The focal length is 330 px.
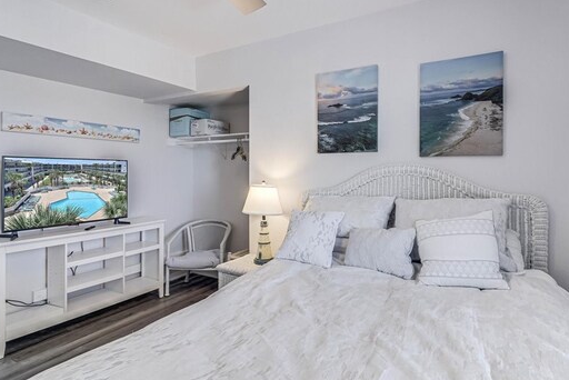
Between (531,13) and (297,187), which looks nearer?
(531,13)

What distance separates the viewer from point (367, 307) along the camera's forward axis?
4.75 feet

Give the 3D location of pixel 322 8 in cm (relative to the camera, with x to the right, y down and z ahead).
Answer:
(28, -134, 239)

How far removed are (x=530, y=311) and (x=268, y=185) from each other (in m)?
2.03

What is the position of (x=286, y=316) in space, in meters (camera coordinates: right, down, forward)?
(0.01, 0.52, 1.37)

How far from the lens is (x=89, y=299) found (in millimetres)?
3063

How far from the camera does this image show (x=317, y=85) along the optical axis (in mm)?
2727

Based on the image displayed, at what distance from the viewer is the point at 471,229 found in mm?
1758

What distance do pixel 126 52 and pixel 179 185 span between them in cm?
184

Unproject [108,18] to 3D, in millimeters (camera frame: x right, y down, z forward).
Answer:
(-1355, -1323, 2518)

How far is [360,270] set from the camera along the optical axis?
1.93 m

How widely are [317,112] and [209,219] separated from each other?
2236mm

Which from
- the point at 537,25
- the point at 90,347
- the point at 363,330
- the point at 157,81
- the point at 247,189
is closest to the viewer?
the point at 363,330

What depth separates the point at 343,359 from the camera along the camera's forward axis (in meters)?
1.04

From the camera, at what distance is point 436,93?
226 centimetres

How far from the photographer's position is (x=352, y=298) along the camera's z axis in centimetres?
155

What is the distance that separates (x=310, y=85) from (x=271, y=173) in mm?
851

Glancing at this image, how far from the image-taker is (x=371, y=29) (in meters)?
2.50

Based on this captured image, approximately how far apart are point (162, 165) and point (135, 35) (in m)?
1.58

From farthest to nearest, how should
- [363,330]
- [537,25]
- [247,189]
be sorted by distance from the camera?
[247,189], [537,25], [363,330]

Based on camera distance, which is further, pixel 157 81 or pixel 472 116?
pixel 157 81

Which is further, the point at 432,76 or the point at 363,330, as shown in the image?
the point at 432,76

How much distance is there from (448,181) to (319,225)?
0.93 metres
